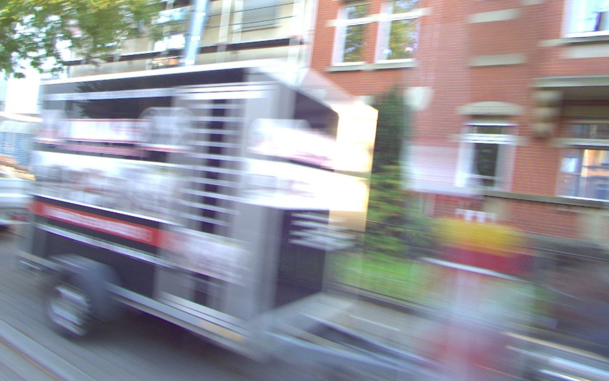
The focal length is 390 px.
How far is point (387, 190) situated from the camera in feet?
32.7

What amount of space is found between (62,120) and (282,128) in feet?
8.18

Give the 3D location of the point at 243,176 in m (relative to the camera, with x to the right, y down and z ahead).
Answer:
(-0.41, -0.09, 2.63)

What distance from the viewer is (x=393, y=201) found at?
31.3ft

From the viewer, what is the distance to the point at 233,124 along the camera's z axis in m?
2.69

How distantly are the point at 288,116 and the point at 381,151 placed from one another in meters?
7.27

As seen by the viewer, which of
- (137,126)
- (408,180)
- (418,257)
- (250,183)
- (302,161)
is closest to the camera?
(250,183)

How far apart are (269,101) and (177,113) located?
869 millimetres

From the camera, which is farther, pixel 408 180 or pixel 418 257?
pixel 418 257

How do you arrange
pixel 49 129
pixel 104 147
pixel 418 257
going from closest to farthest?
pixel 104 147
pixel 49 129
pixel 418 257

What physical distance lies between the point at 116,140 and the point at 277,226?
1.75 meters

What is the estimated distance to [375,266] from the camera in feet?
24.7

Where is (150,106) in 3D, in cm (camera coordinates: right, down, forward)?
(-127, -66, 314)

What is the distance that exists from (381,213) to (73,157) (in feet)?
22.8

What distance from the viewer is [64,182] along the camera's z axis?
375cm

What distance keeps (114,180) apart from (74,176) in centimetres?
64

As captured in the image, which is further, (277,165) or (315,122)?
(315,122)

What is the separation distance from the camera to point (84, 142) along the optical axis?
11.8 ft

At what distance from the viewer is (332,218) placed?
3666 mm

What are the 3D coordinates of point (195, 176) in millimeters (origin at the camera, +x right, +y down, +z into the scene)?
(-812, -100, 2870)

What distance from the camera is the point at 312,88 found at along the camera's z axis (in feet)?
9.86

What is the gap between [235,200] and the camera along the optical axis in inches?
104

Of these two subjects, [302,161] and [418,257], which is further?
[418,257]
